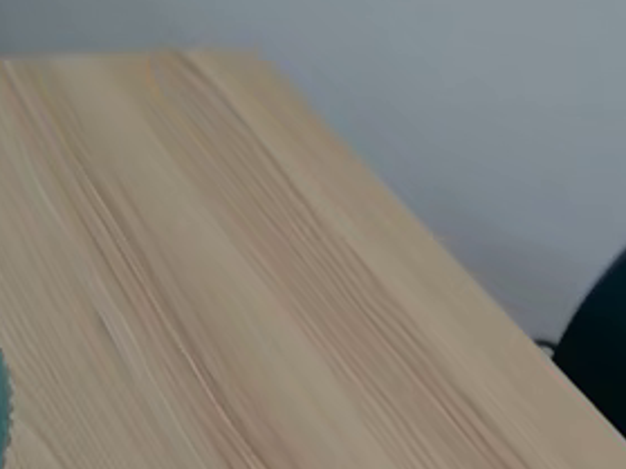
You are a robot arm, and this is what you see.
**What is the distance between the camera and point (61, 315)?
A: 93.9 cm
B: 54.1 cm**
B: 54.1 cm

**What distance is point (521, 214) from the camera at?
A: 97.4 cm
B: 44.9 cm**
A: 97.4 cm

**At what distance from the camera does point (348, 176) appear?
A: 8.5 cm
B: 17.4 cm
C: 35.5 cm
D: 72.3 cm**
D: 72.3 cm

